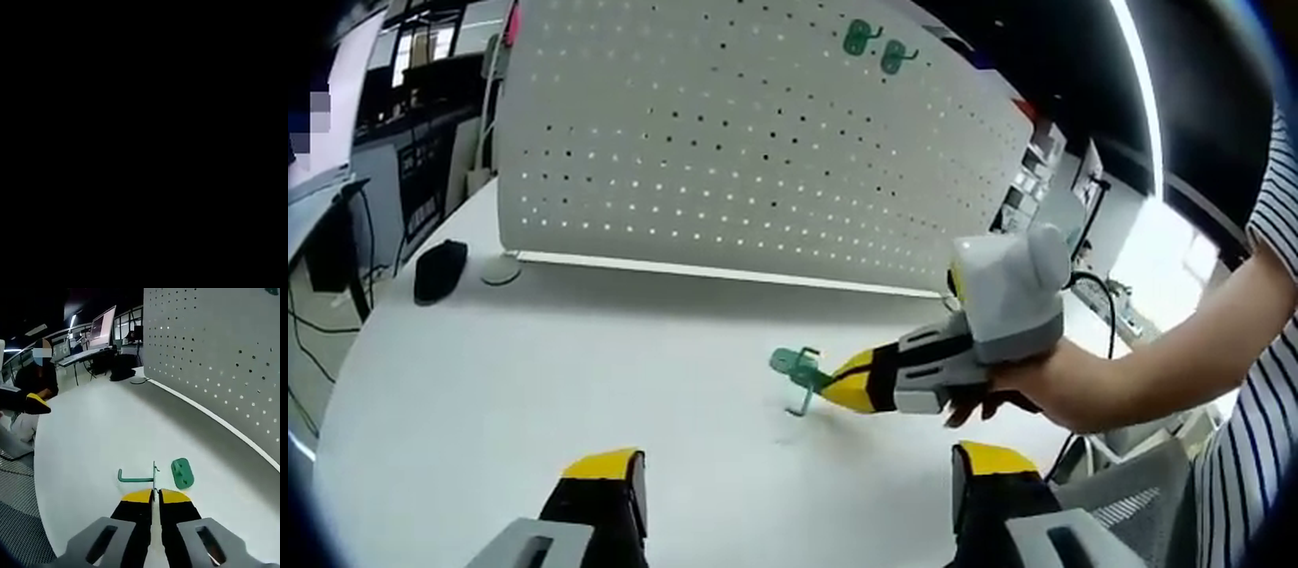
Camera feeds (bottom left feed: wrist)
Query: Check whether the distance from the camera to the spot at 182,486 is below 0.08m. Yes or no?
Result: no
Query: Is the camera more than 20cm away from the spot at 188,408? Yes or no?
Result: yes
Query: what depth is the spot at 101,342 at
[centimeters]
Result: 55.1cm
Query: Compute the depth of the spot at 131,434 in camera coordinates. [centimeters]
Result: 21.6cm
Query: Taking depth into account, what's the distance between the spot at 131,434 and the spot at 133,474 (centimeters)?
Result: 7.8cm
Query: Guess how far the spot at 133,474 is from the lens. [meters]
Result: 0.159m
